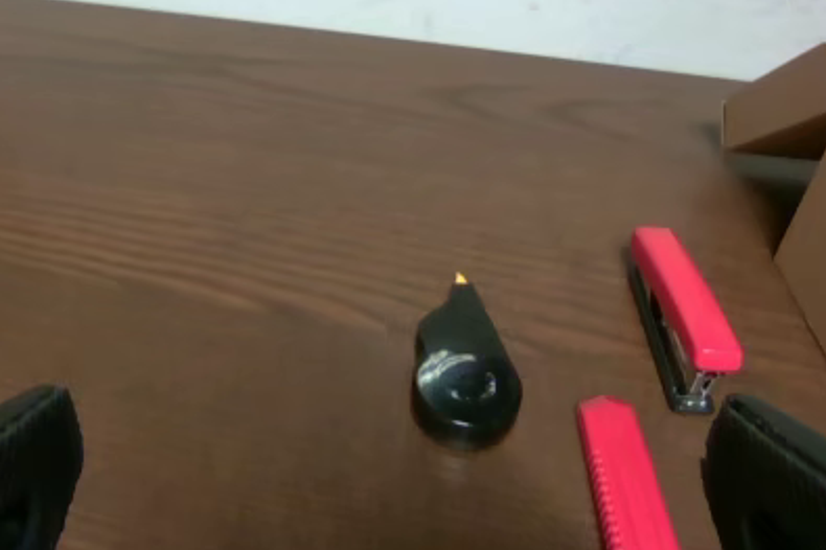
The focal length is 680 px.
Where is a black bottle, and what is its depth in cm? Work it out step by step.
Position in the image: (465, 377)
Edge pixels: (427, 314), (489, 444)
Apparent size = sqrt((489 - 427)**2 + (444 - 314)**2) = 144 px
Actual size ~ 6.3 cm
Depth = focal length * actual size / apparent size = 680 * 6.3 / 144 = 29.8 cm
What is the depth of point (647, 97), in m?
0.553
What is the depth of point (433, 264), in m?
0.370
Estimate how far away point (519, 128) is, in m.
0.499
